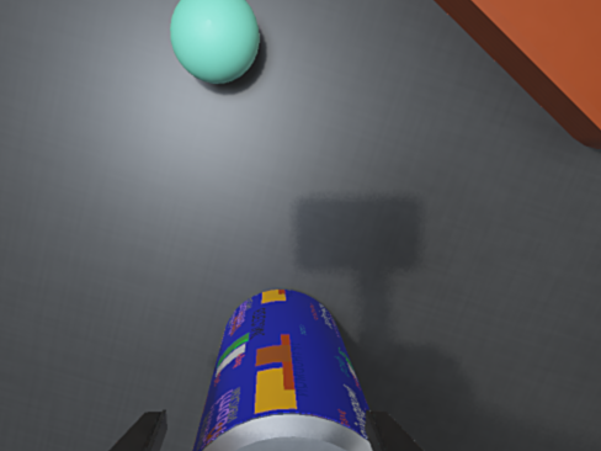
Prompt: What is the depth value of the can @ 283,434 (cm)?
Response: 11.2 centimetres, roughly.

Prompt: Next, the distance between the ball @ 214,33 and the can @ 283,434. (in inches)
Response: Straight line: 5.9 inches.

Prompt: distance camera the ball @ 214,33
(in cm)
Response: 17.1 centimetres.

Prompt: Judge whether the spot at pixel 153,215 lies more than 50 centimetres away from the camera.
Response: No.

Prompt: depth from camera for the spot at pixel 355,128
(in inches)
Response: Roughly 8.7 inches from the viewpoint.

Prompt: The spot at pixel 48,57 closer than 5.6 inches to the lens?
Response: No.

